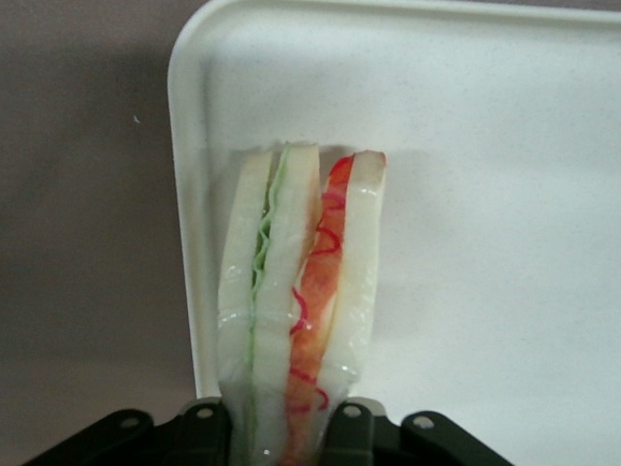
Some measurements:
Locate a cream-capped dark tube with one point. This image doesn't seem to have a cream-capped dark tube in it.
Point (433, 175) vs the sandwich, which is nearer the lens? the sandwich
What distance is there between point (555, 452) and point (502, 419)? 1.9 inches
